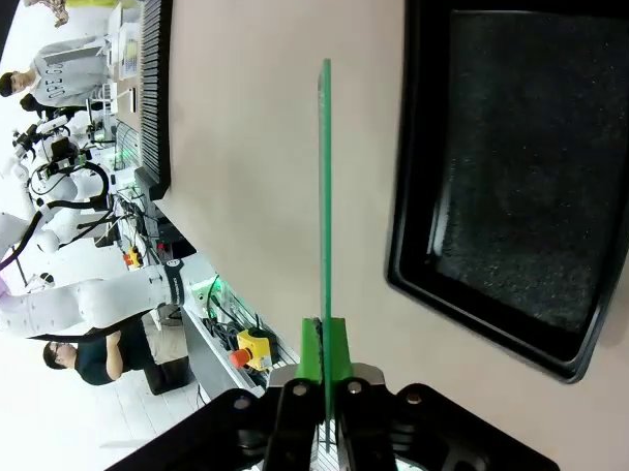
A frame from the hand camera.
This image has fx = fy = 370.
[request] Quick sanity check: the tray at <422, 137> more than 0.1 m out from the camera?
[reply] Yes.
[request] Do you think point <399, 22> or point <38, 31> is closer to the camera?
[reply] point <399, 22>
[request] what is distance of point <505, 386> to the camera
Answer in meters. Leave out the unit.
[reply] 0.205
[request] What is the depth value of point <4, 366> (meters)? Leave out the unit.
[reply] 2.835
[request] Estimate depth: point <449, 118>. Answer in meters. Leave out the unit.
[reply] 0.200
